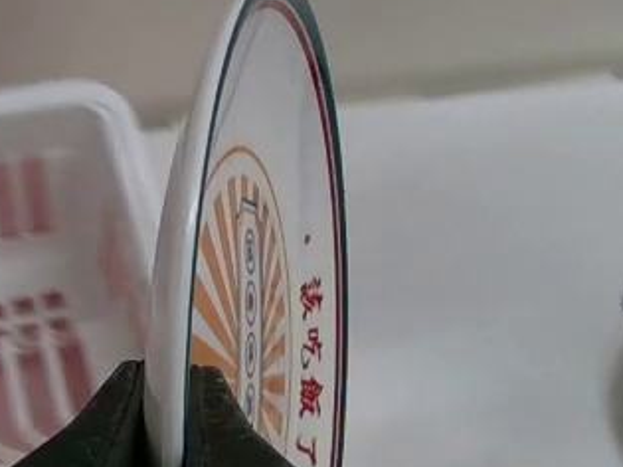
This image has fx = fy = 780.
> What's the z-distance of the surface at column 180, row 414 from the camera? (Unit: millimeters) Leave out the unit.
106
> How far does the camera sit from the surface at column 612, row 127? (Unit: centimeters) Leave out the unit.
72.9
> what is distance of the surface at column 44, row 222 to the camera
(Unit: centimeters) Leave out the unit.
47.6
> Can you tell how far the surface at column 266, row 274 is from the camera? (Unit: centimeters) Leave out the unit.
21.0
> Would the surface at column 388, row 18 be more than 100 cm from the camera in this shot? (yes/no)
no
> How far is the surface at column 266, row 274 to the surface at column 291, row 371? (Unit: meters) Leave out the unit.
0.036
